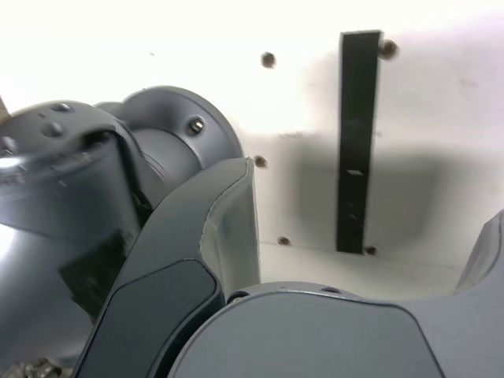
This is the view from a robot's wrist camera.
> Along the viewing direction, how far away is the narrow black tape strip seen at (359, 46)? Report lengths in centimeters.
About 16.1 cm
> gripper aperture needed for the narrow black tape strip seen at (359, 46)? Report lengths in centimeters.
About 1.8 cm
